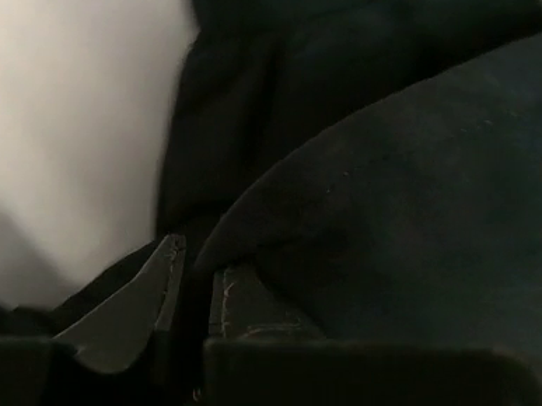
the spot at pixel (112,359) vs the spot at pixel (237,107), which is further away the spot at pixel (237,107)
I need the actual distance from the spot at pixel (74,242) to the spot at pixel (237,32), not the on-screen one. Measure in inches. 4.7 in
what depth is the spot at pixel (328,80) at
Measure in inches. 8.1 in
I wonder if the spot at pixel (74,242) is further away from the camera than the spot at pixel (237,32). (yes/no) yes
I want to know how far the spot at pixel (105,182) is from the spot at pixel (112,359). Measure in inches. 6.9 in
Estimate how far from the lens the spot at pixel (88,95) is. Measure in inches. 8.7 in
